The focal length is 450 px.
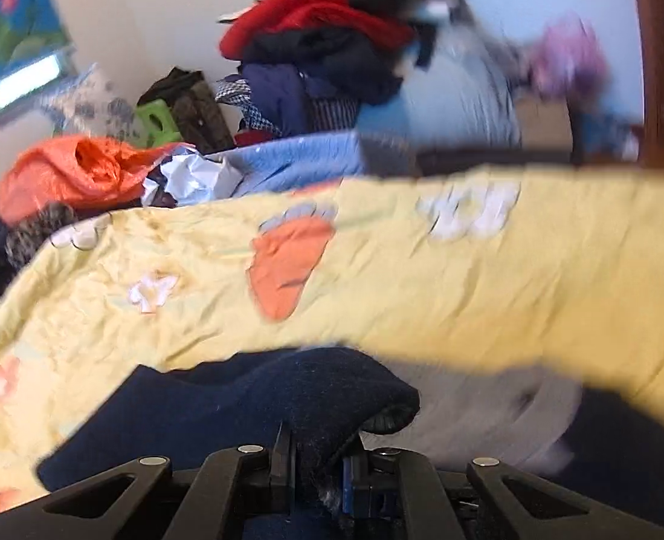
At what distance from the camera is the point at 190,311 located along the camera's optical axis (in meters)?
0.42

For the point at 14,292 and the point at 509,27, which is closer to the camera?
the point at 14,292

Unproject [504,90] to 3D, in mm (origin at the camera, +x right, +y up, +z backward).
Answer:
(631, 673, -1481)

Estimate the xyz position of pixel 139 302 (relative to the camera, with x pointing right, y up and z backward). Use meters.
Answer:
(-0.210, -0.031, -0.461)

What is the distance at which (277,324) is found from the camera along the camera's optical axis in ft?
1.24

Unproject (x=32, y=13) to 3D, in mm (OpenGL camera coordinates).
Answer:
(-1558, 1452, -1724)

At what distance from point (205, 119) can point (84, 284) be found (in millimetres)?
1907

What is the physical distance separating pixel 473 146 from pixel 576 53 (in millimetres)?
589

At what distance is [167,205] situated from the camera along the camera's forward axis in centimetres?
74.3

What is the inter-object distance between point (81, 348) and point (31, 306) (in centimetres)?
19.3

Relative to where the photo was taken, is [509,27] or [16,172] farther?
[509,27]

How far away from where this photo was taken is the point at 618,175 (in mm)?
414

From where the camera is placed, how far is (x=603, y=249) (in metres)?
0.33

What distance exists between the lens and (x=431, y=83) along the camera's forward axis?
4.746ft

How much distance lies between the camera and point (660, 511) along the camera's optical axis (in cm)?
16.2

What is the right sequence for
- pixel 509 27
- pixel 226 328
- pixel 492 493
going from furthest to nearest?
pixel 509 27, pixel 226 328, pixel 492 493

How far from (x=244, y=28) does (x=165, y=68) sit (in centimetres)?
130.8

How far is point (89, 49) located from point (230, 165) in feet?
6.90

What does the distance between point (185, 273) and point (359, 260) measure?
7.83 inches

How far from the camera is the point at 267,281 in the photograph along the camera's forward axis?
1.388 ft

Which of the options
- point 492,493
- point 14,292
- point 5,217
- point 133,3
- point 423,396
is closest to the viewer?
point 492,493

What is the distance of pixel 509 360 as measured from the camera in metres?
0.28

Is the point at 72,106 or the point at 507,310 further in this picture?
the point at 72,106
